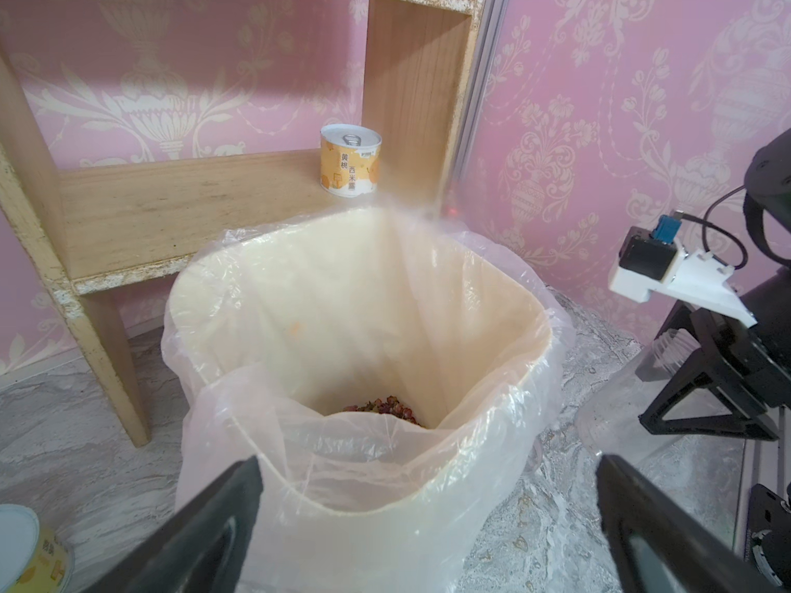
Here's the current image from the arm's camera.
Query: Say how far the tool tip is from the plastic bag at (323,314). No need to be exact.
Result: That's about 267 mm.
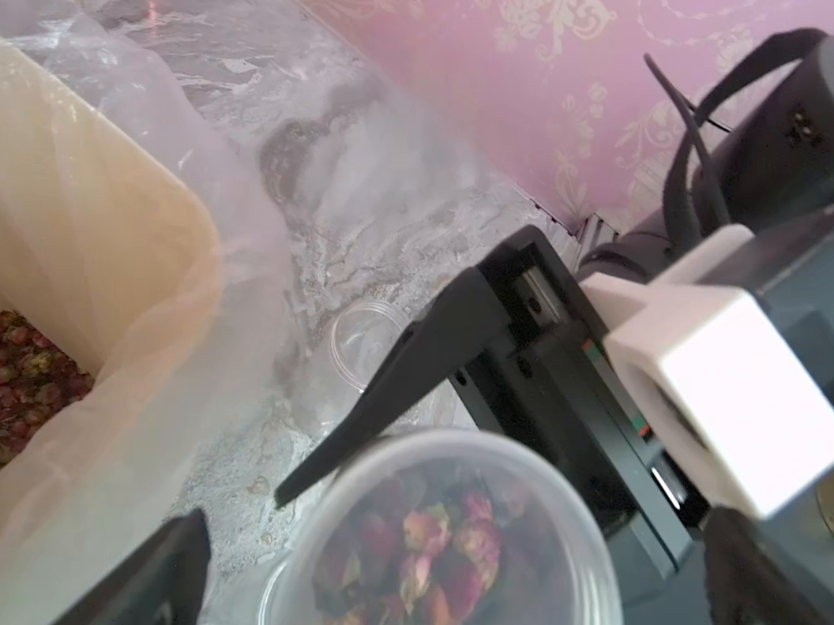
Query: Say how far the tool tip is from the translucent lid at (381,621). No need to be exact.
Result: That's about 18 mm.
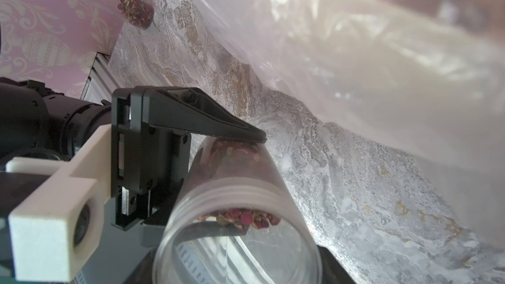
Query: Say how far the tool tip is from the plastic bag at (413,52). No need to be exact.
Result: That's about 90 mm.
